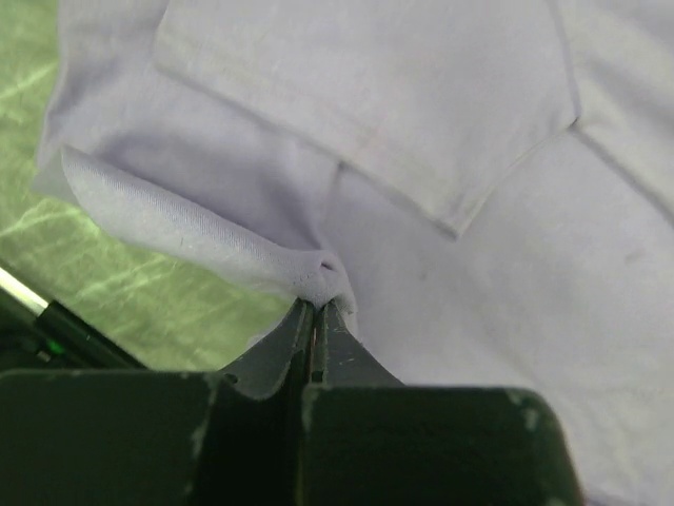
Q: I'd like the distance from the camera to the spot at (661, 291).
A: Looks like 26.2 centimeters.
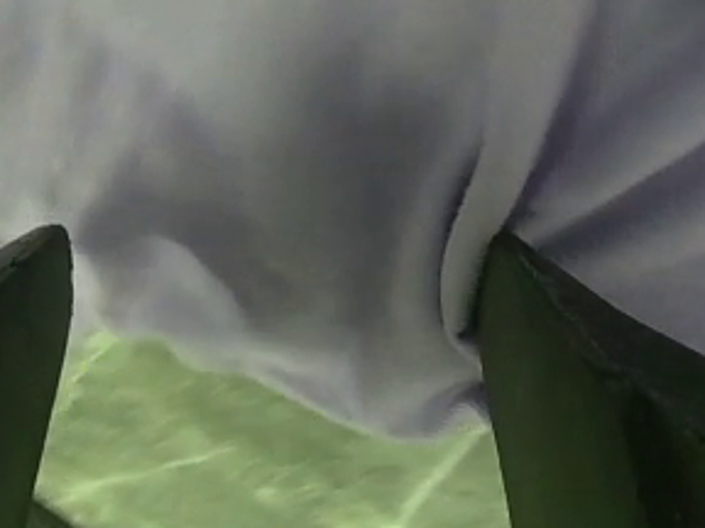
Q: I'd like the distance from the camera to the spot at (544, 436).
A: Looks like 10.9 centimeters.
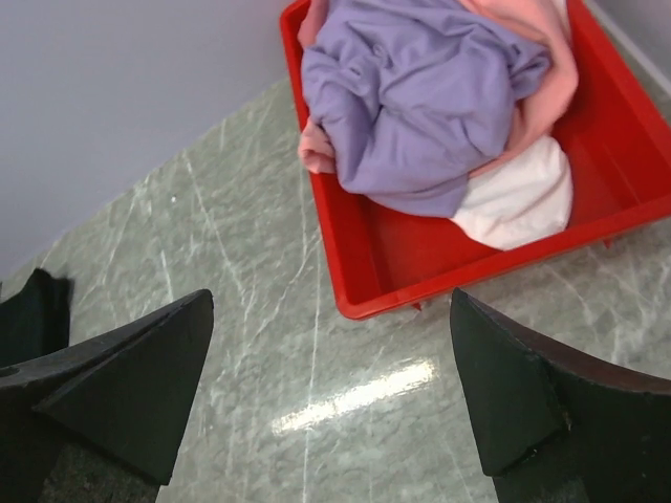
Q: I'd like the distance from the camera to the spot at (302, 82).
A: Looks like 46.8 centimeters.
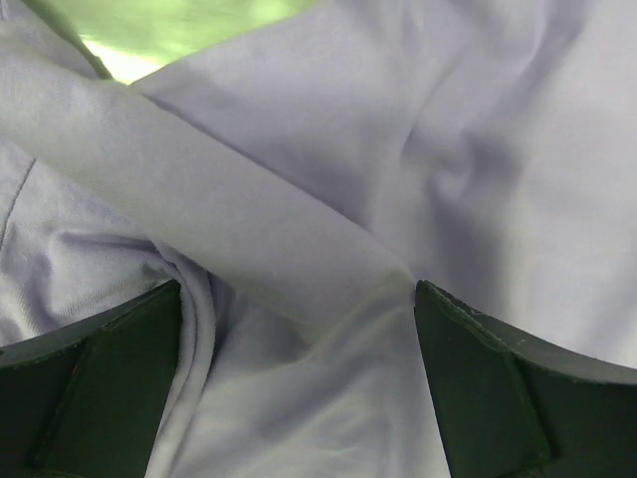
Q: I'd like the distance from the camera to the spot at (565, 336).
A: Looks like 18.2 centimeters.
